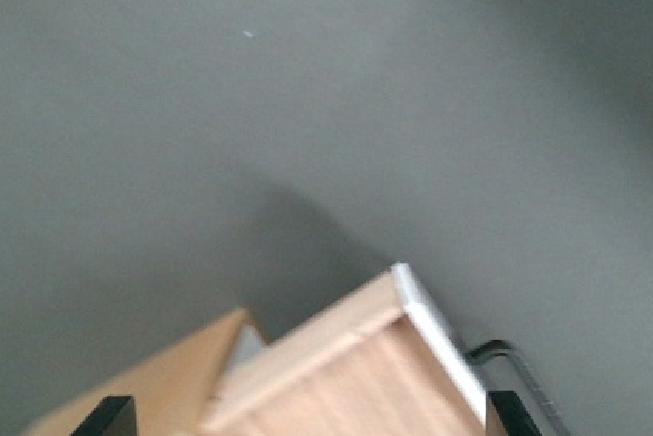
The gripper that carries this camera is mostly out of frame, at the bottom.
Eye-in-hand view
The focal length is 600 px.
the drawer seen at (x=349, y=422) left/right from fingers ... Right by 0.3 in
jaw tips to the drawer seen at (x=349, y=422) forward along the tool axis ... 11.5 in
